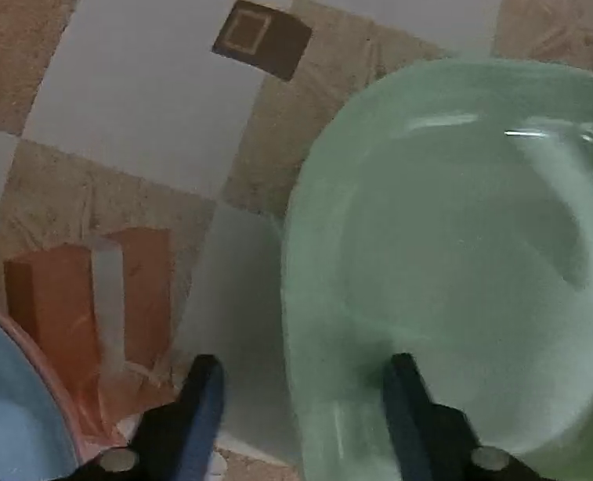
Input: Give the pixel coordinates of a checkered tablecloth.
Output: 173,43
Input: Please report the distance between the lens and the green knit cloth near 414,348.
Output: Not in frame
